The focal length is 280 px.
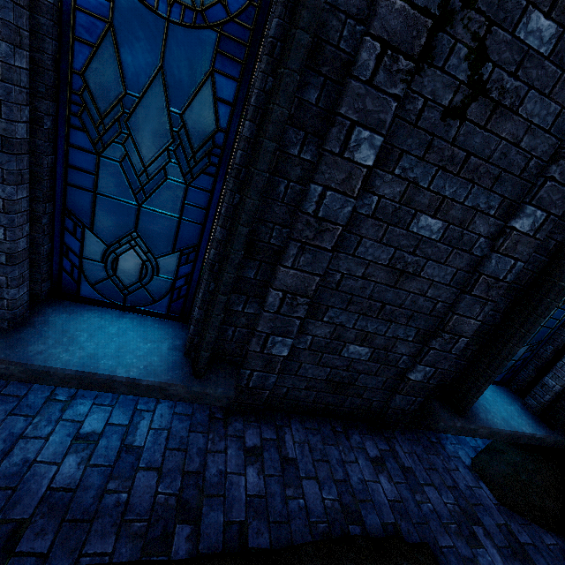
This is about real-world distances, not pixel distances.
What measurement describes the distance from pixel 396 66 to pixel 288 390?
3.13 metres

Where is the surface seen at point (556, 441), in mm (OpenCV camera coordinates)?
(3853, 2240, 3971)

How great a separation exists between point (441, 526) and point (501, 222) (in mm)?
3072

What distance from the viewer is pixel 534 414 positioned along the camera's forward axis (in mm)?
4160

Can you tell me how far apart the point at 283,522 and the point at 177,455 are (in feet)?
3.56

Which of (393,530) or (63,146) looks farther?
(393,530)

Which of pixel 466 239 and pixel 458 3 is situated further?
pixel 466 239

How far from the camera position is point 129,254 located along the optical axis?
2.71 metres

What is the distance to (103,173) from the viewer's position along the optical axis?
2377 mm

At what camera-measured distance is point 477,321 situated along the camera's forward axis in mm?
3141

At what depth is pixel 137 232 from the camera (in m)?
2.63

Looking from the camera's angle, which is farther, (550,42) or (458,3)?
(550,42)

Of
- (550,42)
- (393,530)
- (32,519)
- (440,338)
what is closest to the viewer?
(32,519)

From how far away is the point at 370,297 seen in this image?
9.39 feet

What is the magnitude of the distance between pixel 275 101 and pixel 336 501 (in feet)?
11.2

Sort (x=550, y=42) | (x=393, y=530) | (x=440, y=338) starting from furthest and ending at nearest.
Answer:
(x=440, y=338) > (x=393, y=530) > (x=550, y=42)

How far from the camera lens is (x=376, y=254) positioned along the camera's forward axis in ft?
8.70

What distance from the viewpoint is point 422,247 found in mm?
2693

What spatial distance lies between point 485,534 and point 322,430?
188 cm

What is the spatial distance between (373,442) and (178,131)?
397 cm

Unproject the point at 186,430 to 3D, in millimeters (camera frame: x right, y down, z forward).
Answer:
(-954, 1472, 2812)

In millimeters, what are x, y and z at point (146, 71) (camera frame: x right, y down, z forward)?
(-1024, -1588, 2121)

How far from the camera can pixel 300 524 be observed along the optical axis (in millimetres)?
2422
